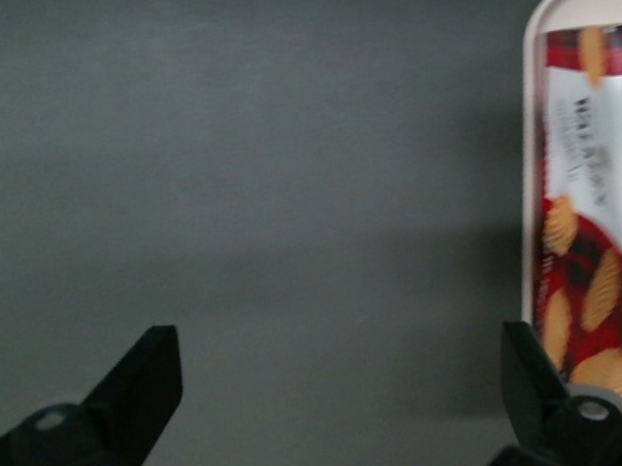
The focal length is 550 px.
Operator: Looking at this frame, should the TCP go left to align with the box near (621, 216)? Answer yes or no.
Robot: no
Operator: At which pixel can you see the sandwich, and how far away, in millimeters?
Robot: no sandwich visible
